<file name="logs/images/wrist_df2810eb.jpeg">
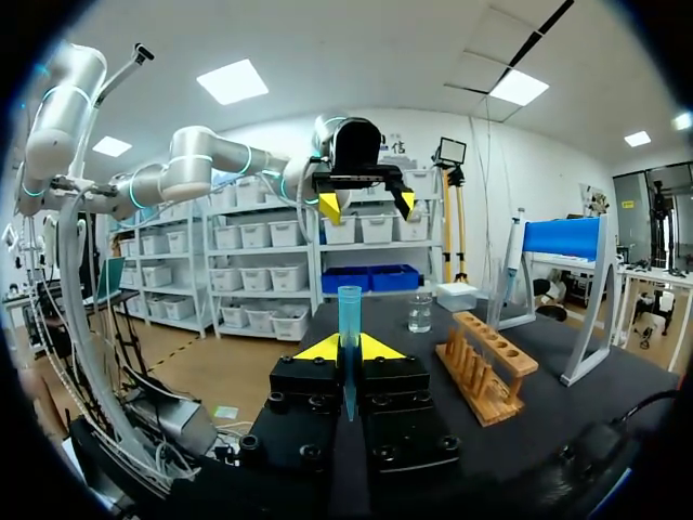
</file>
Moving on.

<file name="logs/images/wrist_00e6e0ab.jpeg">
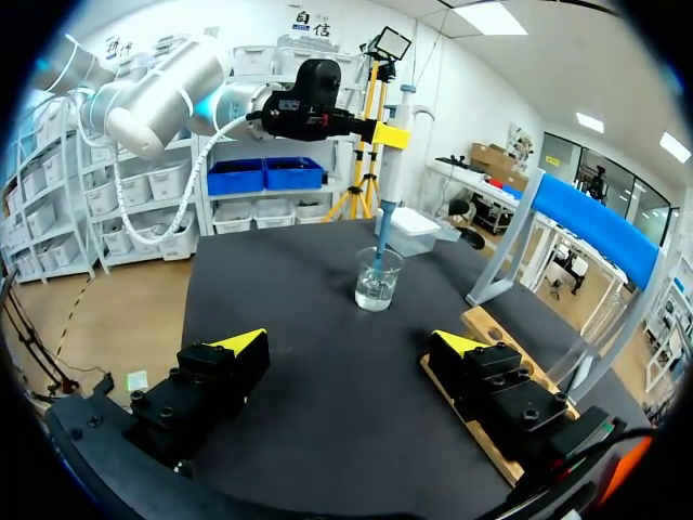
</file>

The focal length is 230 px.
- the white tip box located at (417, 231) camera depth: 0.48 m
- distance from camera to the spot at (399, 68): 1.85 m
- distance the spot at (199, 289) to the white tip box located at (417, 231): 0.44 m
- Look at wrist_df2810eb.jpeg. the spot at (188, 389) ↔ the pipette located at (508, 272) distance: 1.95 m
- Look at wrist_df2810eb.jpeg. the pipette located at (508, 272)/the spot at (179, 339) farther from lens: The spot at (179, 339)
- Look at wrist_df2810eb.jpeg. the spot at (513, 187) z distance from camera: 2.43 m
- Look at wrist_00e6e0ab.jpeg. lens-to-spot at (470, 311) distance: 0.24 m
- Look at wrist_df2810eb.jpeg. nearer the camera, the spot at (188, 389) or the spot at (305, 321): The spot at (188, 389)
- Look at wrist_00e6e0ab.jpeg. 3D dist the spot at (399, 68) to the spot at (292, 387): 2.76 m
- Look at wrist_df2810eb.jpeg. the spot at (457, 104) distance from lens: 2.18 m
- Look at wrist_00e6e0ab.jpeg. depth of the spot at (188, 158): 1.47 m
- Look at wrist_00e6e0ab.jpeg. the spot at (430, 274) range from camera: 0.45 m
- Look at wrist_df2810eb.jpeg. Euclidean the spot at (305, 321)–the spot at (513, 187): 3.05 m
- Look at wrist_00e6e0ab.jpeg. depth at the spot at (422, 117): 2.28 m
